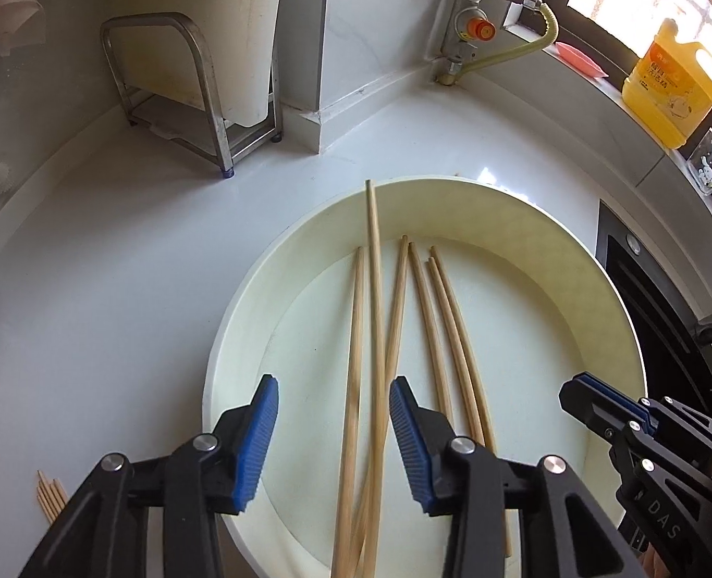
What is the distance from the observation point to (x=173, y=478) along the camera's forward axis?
0.057 metres

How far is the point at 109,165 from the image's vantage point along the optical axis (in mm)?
275

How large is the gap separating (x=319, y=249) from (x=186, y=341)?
12.0 centimetres

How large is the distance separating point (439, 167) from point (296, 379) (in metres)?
0.270

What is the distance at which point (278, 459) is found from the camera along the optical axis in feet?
0.534

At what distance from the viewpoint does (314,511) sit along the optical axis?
0.497 feet

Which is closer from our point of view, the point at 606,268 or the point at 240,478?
the point at 240,478

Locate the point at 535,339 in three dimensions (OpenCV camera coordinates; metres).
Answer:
(0.141, 0.038, 0.221)

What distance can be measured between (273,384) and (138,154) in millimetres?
344

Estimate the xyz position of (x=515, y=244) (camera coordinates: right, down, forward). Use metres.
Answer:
(0.129, -0.036, 0.233)

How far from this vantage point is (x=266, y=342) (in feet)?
0.619

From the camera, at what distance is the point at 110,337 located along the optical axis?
0.198m

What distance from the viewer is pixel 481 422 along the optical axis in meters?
0.185

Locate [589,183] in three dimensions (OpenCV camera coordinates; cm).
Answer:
(37.4, -17.2, 39.0)

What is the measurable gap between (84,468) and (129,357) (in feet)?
0.337

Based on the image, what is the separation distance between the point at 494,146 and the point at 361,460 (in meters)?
0.398

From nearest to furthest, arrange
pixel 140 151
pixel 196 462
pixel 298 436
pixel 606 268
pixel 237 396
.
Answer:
1. pixel 196 462
2. pixel 237 396
3. pixel 298 436
4. pixel 140 151
5. pixel 606 268

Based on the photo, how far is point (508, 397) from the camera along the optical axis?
198mm

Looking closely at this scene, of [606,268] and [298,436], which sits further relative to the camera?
[606,268]

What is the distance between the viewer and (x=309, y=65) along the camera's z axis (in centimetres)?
23.6

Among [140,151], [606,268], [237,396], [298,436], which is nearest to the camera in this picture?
[237,396]

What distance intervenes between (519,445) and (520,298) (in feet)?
0.375
